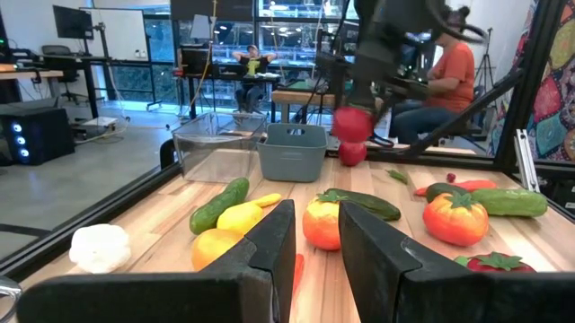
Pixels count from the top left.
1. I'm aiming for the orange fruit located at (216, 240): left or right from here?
left
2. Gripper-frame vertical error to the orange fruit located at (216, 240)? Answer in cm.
down by 13.0
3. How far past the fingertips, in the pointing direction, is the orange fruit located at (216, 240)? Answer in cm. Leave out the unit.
17.1
